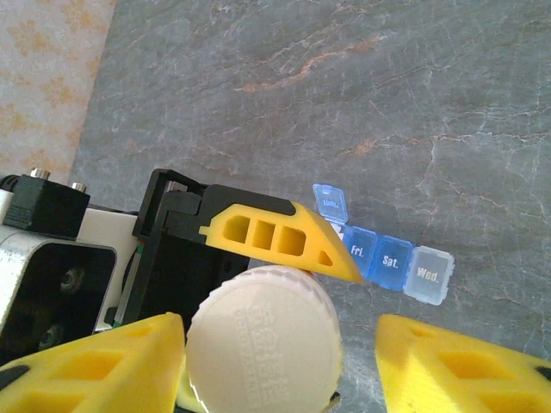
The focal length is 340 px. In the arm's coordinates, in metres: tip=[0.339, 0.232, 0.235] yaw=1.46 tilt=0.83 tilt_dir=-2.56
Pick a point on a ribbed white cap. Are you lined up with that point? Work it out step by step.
Ribbed white cap: at (263, 344)
Where the gripper would land, going straight down: (280, 330)
Gap right in the image ≈ 0.001 m
Gap up in the image ≈ -0.001 m
Image right, in the arm's axes = (cos(yaw), sin(yaw)) = (cos(1.46), sin(1.46)) = (0.111, 0.994)
Image up, in the arm's axes = (-sin(yaw), cos(yaw)) = (-0.994, 0.111)
Move = gap right × image right + gap up × image up = 0.001 × (0.111, 0.994) + (-0.001) × (-0.994, 0.111) = (0.001, 0.001) m
New position = tip + move = (0.339, 0.232) + (0.001, 0.001) = (0.340, 0.233) m
Length of the move = √(0.001² + 0.001²) = 0.001 m
Lined up (within 0.02 m)? 0.001 < 0.02, so yes
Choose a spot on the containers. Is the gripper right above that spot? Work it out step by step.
Containers: at (383, 258)
Where the gripper would land, going straight down: (280, 330)
Gap right in the image ≈ -0.033 m, after correcting for the viewing angle (in raw pixels, the point is right of the landing spot)
Gap up in the image ≈ 0.017 m
Image right, in the arm's axes = (cos(yaw), sin(yaw)) = (cos(1.46), sin(1.46)) = (0.111, 0.994)
Image up, in the arm's axes = (-sin(yaw), cos(yaw)) = (-0.994, 0.111)
Move = gap right × image right + gap up × image up = -0.033 × (0.111, 0.994) + 0.017 × (-0.994, 0.111) = (-0.021, -0.031) m
New position = tip + move = (0.339, 0.232) + (-0.021, -0.031) = (0.318, 0.201) m
Length of the move = √((-0.021)² + (-0.031)²) = 0.037 m
Lined up (within 0.02 m)? 0.037 ≥ 0.02, so no
